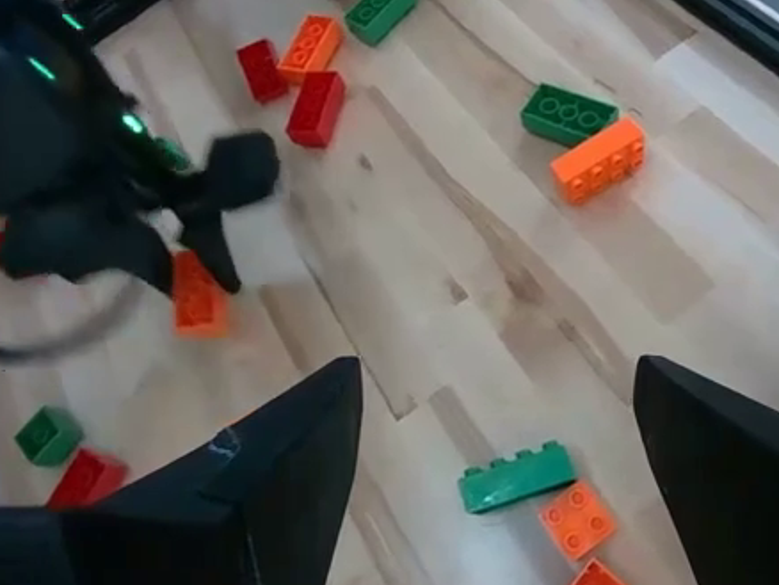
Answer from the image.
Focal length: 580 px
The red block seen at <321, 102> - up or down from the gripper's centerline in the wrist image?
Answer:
up
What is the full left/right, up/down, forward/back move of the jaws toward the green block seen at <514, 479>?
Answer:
right 2.0 cm, down 15.7 cm, forward 16.8 cm
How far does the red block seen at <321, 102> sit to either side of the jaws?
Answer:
left 12.7 cm
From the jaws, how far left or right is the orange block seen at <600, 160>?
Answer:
right 8.3 cm
